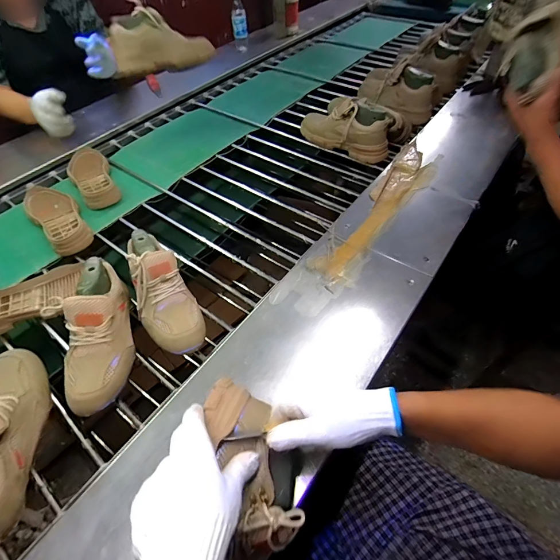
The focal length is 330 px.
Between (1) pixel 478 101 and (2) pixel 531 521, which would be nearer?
(2) pixel 531 521

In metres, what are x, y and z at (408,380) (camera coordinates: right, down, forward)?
(0.498, 0.387, 1.283)

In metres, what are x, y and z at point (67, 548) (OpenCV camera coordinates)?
(-0.259, 0.329, 0.406)

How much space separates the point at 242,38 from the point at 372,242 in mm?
1278

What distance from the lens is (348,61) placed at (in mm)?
1426

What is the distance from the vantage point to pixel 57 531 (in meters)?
0.422

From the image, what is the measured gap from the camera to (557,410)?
1.139 feet

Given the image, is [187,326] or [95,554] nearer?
[95,554]

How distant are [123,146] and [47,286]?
58.8 cm

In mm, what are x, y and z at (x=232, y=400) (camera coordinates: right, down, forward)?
(-62, 157, 431)

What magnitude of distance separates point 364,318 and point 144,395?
61.6cm

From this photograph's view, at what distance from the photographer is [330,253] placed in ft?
2.240

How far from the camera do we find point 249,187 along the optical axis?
914 millimetres

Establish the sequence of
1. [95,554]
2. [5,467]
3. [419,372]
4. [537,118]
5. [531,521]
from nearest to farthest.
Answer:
[95,554]
[5,467]
[537,118]
[531,521]
[419,372]

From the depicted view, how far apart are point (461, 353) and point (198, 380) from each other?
1.144 metres

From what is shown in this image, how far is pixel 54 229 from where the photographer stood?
2.538 feet

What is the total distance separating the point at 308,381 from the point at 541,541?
39.25 inches

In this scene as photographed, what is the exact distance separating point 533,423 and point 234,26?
1677 millimetres

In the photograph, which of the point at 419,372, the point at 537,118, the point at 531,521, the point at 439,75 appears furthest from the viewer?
the point at 419,372

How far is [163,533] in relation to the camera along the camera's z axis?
0.952 feet

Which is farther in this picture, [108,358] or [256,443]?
[108,358]

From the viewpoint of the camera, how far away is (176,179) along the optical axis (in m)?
0.945

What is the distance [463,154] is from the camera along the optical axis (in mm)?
972
